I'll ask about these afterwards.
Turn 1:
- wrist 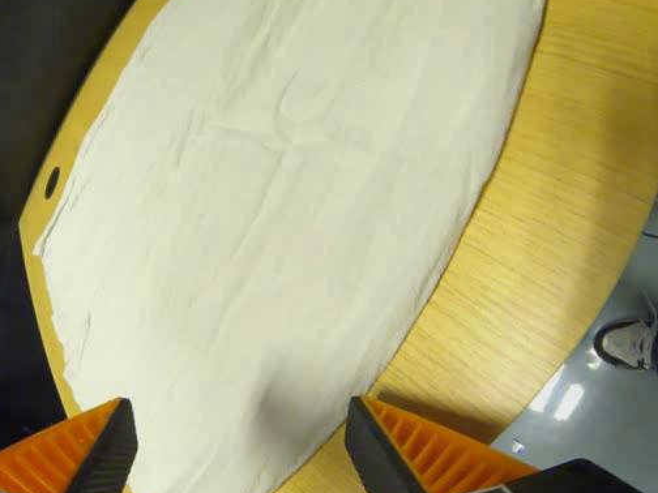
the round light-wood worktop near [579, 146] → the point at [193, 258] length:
0.214 m
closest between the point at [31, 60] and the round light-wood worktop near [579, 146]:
the round light-wood worktop near [579, 146]
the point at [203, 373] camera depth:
0.210 m
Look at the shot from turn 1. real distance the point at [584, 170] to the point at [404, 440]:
0.121 m
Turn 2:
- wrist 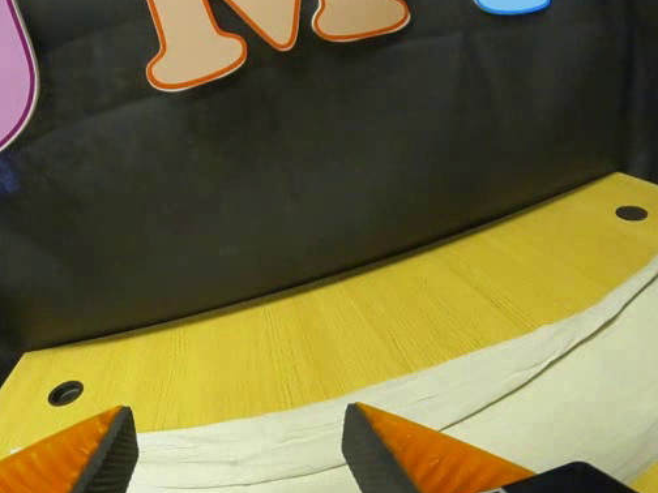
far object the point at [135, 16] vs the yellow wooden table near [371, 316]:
the yellow wooden table near [371, 316]
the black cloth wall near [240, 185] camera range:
0.480 m
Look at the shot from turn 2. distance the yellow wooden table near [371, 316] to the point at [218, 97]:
0.330 m
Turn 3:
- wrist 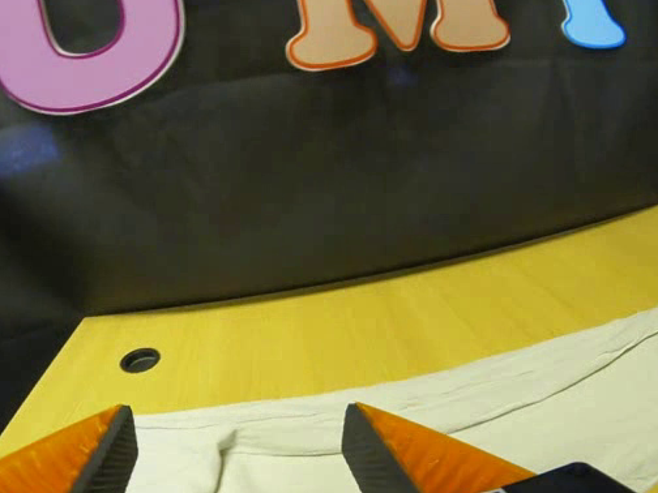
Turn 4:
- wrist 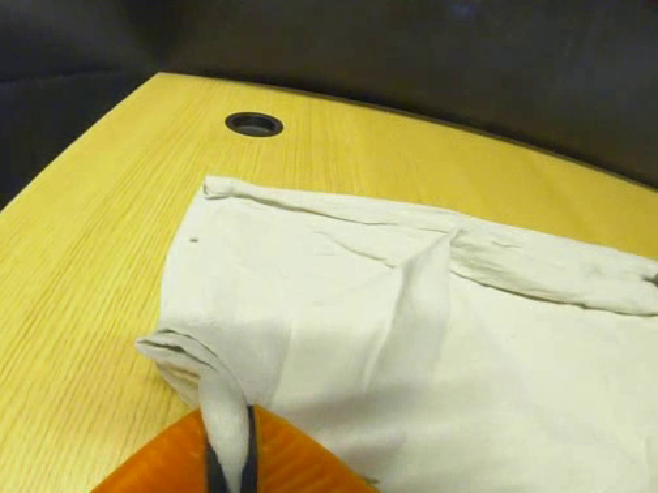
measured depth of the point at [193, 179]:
0.269 m
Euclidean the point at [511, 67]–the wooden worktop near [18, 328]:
0.537 m
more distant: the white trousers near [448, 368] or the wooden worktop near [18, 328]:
the white trousers
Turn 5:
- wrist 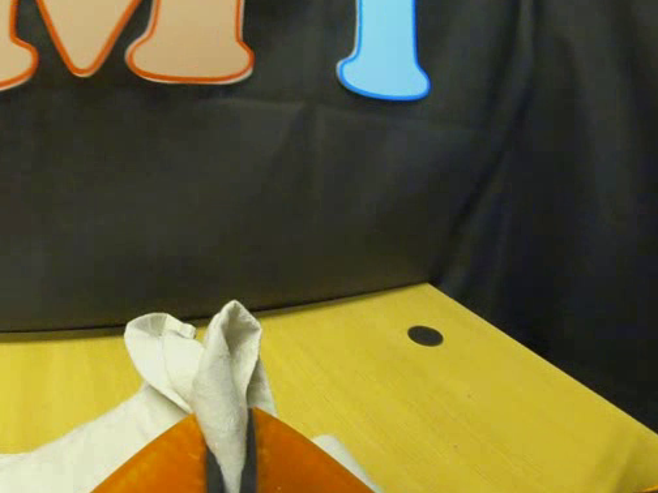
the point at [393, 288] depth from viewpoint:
0.727 m
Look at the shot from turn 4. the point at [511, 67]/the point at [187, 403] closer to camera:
the point at [187, 403]
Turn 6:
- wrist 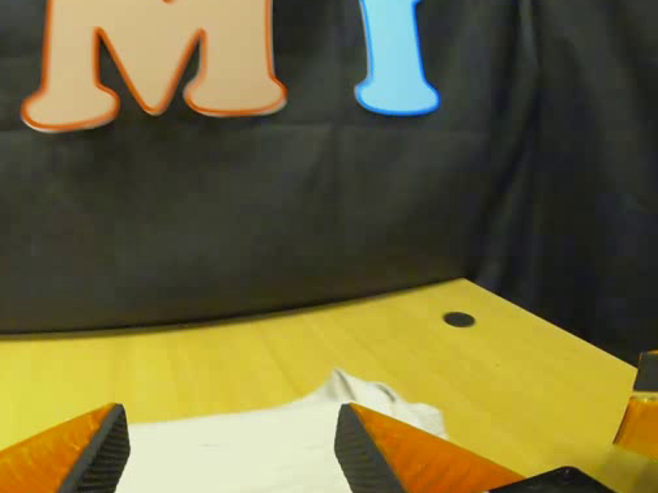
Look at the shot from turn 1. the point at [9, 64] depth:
0.454 m
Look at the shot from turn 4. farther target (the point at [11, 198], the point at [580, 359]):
the point at [11, 198]
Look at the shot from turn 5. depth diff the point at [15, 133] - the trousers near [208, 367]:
0.151 m
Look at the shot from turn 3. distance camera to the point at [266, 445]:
0.310 m
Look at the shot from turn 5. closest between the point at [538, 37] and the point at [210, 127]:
the point at [210, 127]
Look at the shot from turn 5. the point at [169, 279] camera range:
0.475 m
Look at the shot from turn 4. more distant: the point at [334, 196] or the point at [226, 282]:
the point at [334, 196]
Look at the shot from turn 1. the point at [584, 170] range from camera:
0.132 m
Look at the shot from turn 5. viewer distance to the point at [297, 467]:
0.102 m
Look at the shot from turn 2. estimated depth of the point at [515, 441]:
0.267 m
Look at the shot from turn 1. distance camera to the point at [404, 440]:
0.115 m
